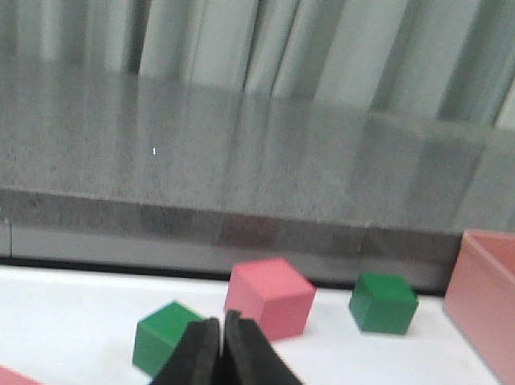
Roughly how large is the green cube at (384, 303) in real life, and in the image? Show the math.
Real size ~ 6.9 cm
Endpoints: (350, 300), (416, 306)
Size in the image = sqrt((416 - 350)**2 + (306 - 300)**2) = 66 px
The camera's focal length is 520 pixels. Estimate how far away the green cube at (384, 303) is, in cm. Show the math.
Distance from the camera = focal length * real size / size in the image = 520 * 6.9 / 66 = 54.4 cm
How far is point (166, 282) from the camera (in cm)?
57.8
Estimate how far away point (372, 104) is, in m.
1.19
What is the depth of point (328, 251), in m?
0.59
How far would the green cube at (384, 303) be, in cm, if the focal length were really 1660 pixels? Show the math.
Distance from the camera = focal length * real size / size in the image = 1660 * 6.9 / 66 = 173.5 cm
